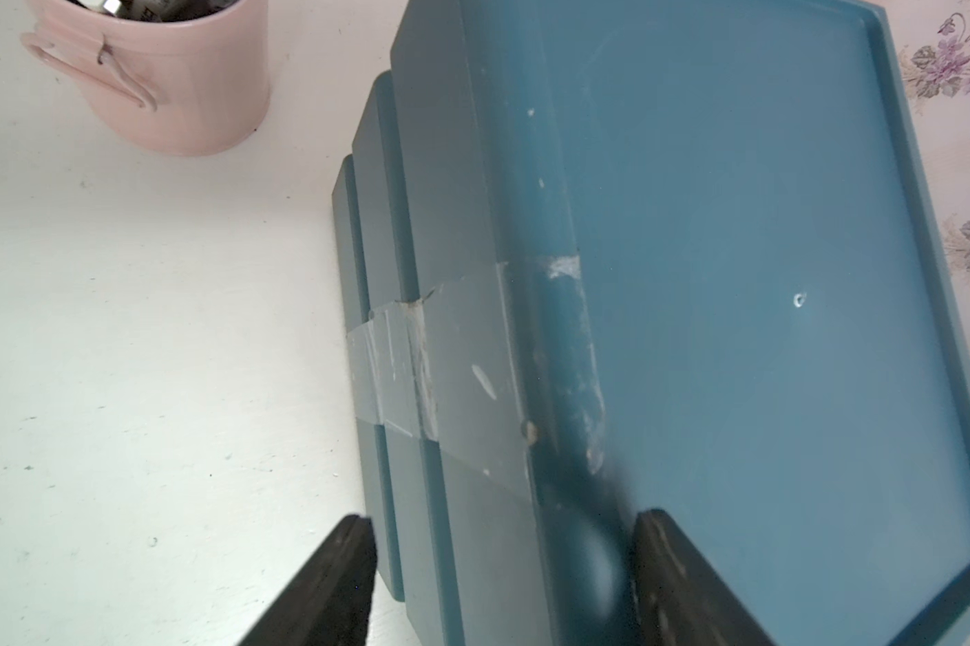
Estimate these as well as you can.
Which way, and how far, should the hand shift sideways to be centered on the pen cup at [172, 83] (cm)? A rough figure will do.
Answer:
Centering the tool tip on the pen cup at [172, 83] calls for a sideways translation of 14 centimetres to the left.
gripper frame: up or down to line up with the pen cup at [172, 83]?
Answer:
For pointing at the pen cup at [172, 83], the required vertical shift in gripper coordinates is up.
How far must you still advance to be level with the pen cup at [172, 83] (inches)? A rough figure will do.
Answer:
Measured along the approach axis, the fingertips are short of the pen cup at [172, 83] by 6 inches.
